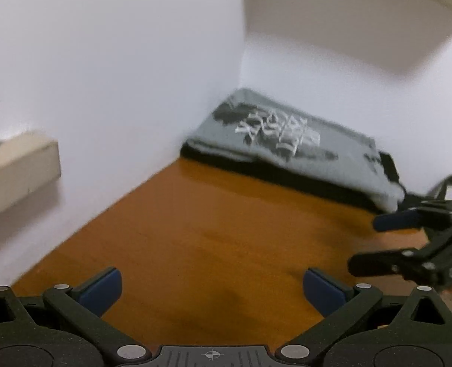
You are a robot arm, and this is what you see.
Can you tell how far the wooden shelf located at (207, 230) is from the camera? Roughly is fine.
The wooden shelf located at (207, 230) is at a depth of 280 mm.
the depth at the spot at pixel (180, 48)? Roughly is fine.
The distance between the lens and the spot at pixel (180, 48) is 316 mm.
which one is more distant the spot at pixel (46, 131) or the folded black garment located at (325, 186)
Seen from the camera, of the spot at pixel (46, 131) and the folded black garment located at (325, 186) the further one is the folded black garment located at (325, 186).
